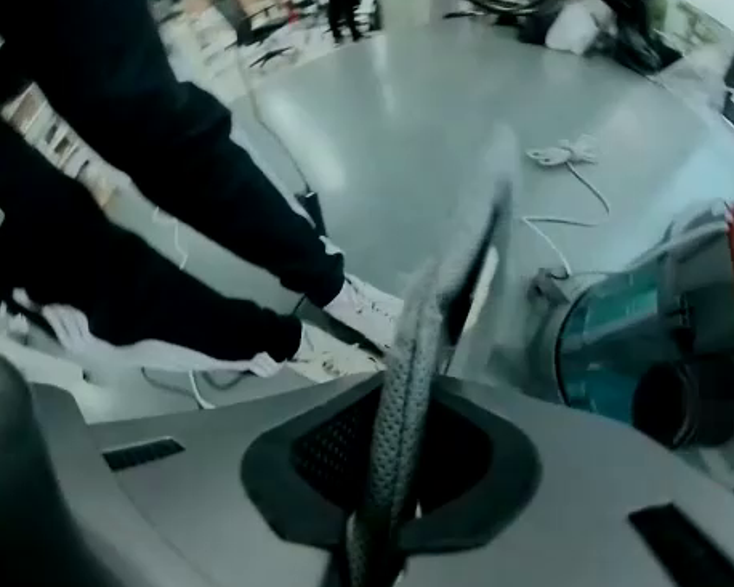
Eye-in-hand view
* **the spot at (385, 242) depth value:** 0.546 m
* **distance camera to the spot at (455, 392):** 0.086 m
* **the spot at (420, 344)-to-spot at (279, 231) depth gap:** 0.200 m
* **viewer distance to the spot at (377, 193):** 0.604 m
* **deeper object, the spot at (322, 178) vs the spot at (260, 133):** the spot at (260, 133)
